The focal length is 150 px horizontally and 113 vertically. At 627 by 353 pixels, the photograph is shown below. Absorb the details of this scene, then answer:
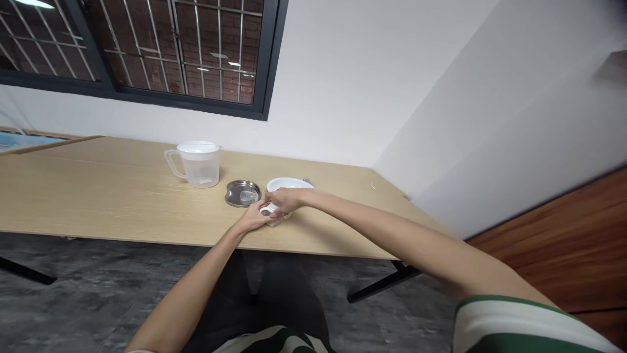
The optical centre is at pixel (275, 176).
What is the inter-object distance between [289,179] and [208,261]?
42.5 centimetres

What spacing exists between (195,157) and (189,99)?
2.057ft

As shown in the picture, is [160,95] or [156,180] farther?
[160,95]

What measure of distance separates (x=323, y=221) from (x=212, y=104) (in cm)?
99.8

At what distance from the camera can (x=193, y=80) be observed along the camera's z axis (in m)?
1.619

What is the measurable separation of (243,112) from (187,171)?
0.595m

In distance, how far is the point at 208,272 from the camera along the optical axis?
300 millimetres

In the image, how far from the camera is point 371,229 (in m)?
0.241

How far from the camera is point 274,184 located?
60.7 cm

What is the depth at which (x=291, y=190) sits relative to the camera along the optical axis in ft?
1.156

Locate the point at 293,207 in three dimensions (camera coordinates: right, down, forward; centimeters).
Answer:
(4.1, 9.3, 34.0)

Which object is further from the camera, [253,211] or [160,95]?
[160,95]

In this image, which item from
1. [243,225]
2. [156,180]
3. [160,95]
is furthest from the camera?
[160,95]

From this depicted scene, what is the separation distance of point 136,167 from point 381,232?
95.2cm

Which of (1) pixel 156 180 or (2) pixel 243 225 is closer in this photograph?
(2) pixel 243 225

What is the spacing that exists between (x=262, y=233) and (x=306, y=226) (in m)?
0.143

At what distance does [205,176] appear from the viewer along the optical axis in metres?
0.619

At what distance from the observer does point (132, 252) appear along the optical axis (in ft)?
3.178

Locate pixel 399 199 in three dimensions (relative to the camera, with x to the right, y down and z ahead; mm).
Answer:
(632, 160, 766)

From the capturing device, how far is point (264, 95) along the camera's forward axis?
33.62 inches

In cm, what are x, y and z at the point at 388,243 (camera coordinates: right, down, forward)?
(17.0, 13.2, 22.6)

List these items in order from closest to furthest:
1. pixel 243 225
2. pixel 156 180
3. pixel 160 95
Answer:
pixel 243 225 < pixel 156 180 < pixel 160 95

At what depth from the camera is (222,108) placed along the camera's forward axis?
0.896m
